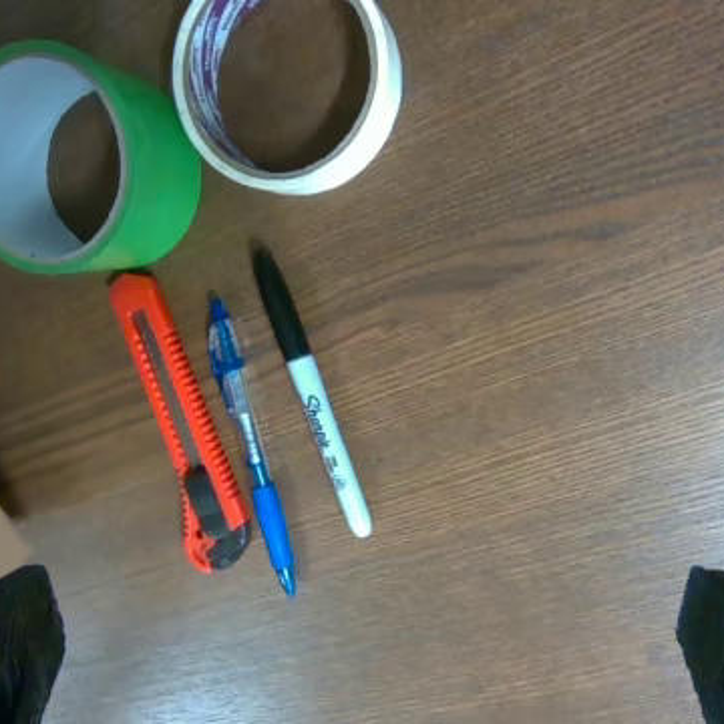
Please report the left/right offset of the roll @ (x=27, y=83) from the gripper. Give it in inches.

left by 5.8 in

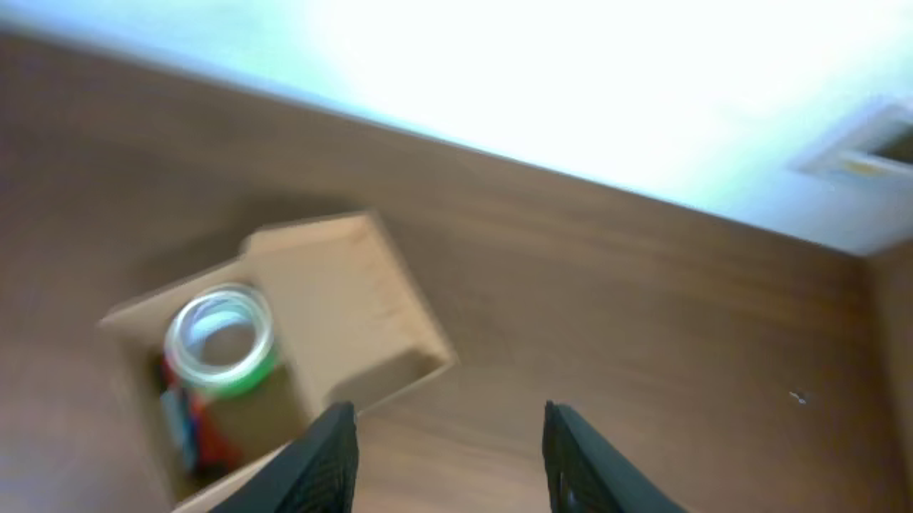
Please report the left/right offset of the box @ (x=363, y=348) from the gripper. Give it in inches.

left by 3.8 in

